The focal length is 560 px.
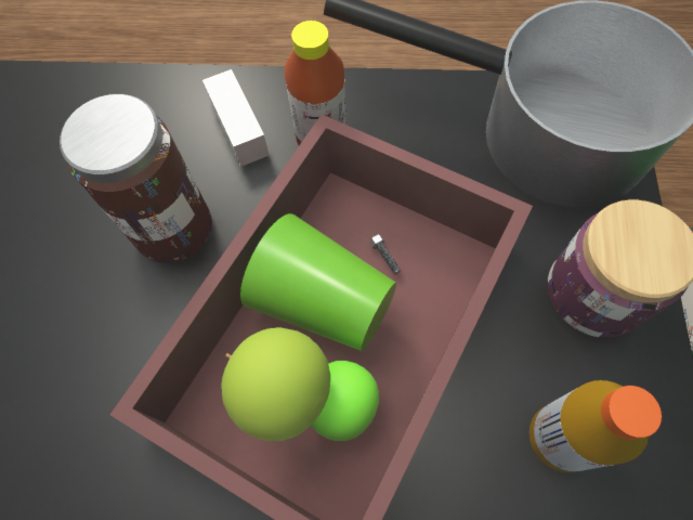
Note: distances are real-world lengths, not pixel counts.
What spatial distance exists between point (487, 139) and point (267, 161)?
0.226 metres

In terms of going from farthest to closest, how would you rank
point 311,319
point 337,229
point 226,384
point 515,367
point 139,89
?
point 139,89 → point 337,229 → point 515,367 → point 311,319 → point 226,384

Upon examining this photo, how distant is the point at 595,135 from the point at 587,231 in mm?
187

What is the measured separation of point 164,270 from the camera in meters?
0.522

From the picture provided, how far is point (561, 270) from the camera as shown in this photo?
46.4cm

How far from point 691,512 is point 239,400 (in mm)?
356

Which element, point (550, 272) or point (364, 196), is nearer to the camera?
point (550, 272)

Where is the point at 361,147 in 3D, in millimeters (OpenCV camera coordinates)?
(13, -99, 490)

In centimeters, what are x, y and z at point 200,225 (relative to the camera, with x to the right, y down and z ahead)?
(-13.2, -3.1, 50.5)

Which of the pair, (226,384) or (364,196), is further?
(364,196)

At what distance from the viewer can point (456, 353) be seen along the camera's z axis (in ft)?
1.332

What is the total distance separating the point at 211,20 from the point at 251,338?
1685 mm

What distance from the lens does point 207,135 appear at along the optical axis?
585 mm

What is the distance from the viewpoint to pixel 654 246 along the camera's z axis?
0.412 m

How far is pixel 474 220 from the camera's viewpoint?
1.626 feet

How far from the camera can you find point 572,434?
364 millimetres

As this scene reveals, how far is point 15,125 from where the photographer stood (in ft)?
1.960
